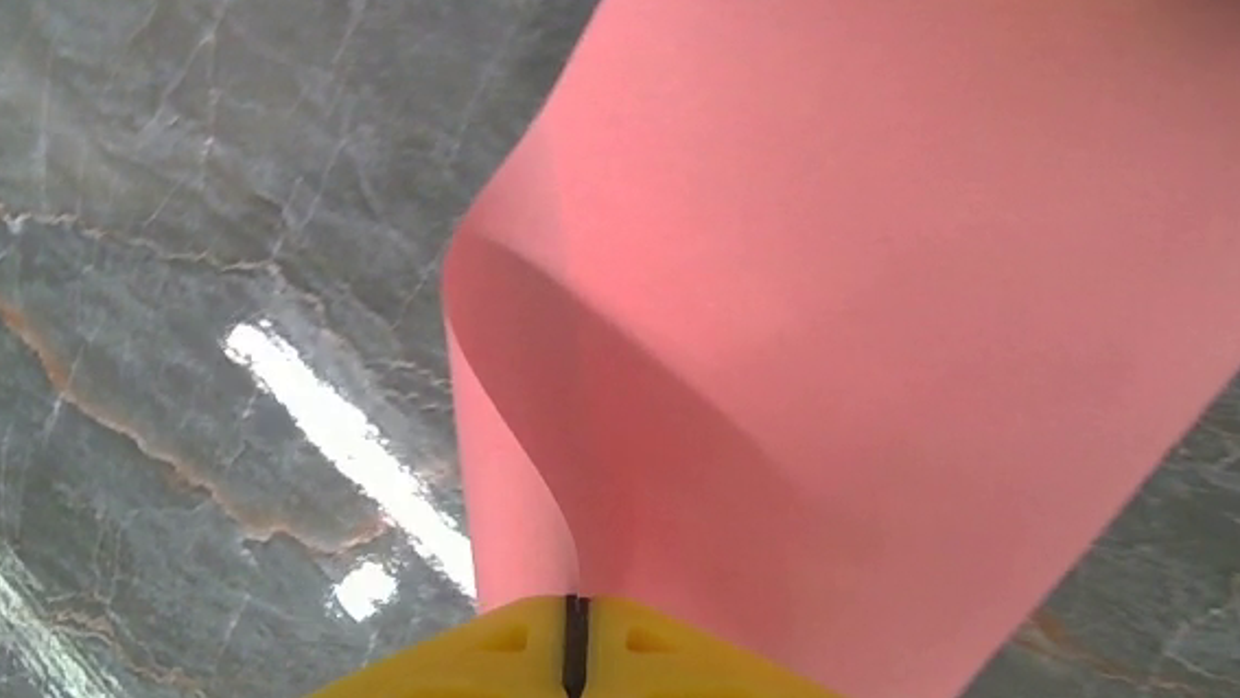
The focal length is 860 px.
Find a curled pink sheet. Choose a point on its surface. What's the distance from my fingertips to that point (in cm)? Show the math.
Where the fingertips would meet: pixel (587, 640), depth: about 9.3 cm
Curled pink sheet: pixel (869, 254), depth: about 11.7 cm
Ahead = object depth - fingertip depth = 11.7 - 9.3 = 2.4 cm
Right of the fingertips: about 3.9 cm
Down from the fingertips: about -4.4 cm
Distance = sqrt(ahead^2 + right^2 + down^2) = sqrt(2.4^2 + 3.9^2 + (-4.4)^2) = 6.4 cm
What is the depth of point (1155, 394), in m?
0.111
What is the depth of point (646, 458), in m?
0.123
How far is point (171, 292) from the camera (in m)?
0.140
